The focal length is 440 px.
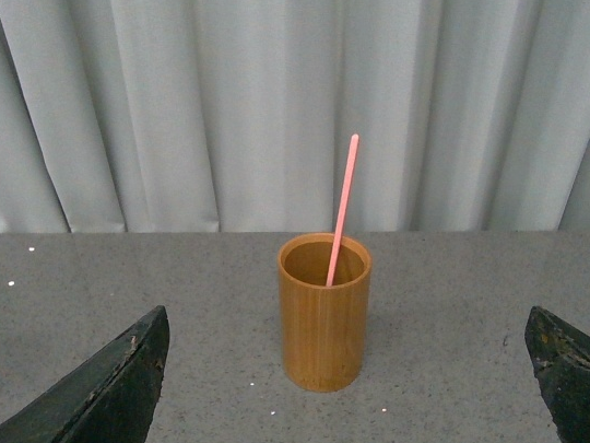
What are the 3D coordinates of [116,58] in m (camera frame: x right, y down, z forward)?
(-0.223, -0.204, 0.544)

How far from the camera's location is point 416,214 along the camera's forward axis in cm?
70.2

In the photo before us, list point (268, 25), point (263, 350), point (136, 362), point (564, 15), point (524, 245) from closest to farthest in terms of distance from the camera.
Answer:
point (136, 362) < point (263, 350) < point (268, 25) < point (564, 15) < point (524, 245)

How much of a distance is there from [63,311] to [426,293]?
43.6 centimetres

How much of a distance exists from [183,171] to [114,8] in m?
0.21

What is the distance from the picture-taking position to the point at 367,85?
1.876ft

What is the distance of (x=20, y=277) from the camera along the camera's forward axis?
57.1 centimetres

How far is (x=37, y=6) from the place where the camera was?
19.26 inches

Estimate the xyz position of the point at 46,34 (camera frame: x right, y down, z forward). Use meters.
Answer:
(-0.289, -0.218, 0.506)

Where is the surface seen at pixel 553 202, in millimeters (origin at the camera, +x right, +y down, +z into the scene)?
(390, -28, 645)

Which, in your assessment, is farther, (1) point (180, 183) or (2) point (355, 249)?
(1) point (180, 183)

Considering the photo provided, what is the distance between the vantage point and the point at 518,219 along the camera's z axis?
2.268 feet

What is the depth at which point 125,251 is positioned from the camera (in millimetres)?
620

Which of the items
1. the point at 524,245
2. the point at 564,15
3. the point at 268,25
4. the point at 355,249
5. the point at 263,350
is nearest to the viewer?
the point at 355,249

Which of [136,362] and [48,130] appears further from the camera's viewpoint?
[48,130]

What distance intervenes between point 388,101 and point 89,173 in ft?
1.38

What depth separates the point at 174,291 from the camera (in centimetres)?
54.5

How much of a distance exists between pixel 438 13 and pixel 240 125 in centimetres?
29.0

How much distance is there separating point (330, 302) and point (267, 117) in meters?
0.31

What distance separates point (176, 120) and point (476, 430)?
47.9 centimetres

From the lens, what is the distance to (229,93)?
575 mm

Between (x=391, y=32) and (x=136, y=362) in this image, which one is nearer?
(x=136, y=362)

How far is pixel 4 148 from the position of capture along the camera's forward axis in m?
0.59
